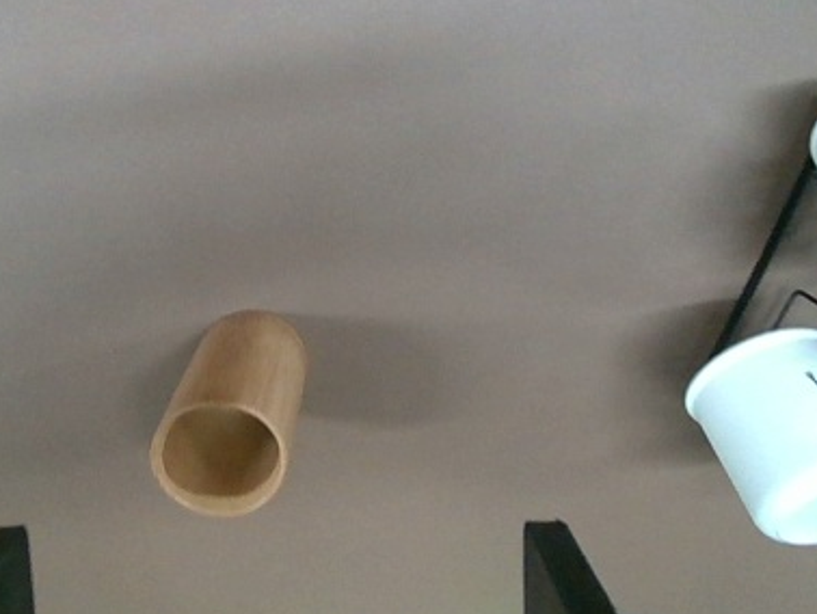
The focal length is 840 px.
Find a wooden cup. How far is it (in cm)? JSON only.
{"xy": [223, 442], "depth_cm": 55.4}
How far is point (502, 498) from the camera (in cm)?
62.9
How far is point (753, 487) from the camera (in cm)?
45.2
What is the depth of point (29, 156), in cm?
57.2
